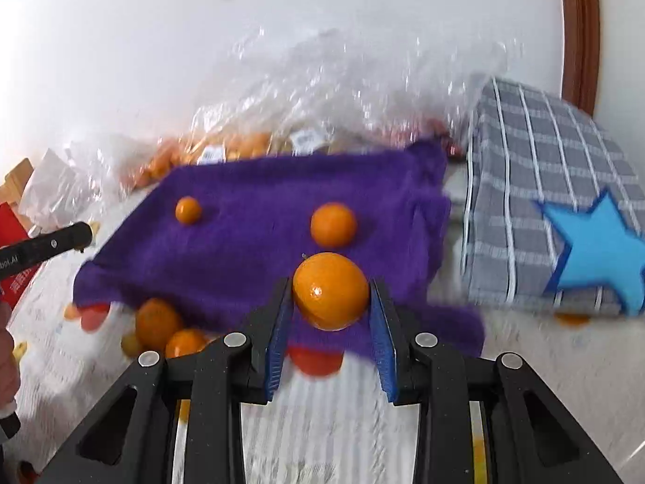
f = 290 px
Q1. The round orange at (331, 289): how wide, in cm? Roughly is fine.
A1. About 3 centimetres across.

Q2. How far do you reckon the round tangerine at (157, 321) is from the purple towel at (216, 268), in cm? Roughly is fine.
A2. Roughly 8 centimetres.

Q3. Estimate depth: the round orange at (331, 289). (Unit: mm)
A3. The round orange at (331, 289) sits about 106 millimetres away.

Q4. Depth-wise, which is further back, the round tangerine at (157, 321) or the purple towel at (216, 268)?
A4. It's the purple towel.

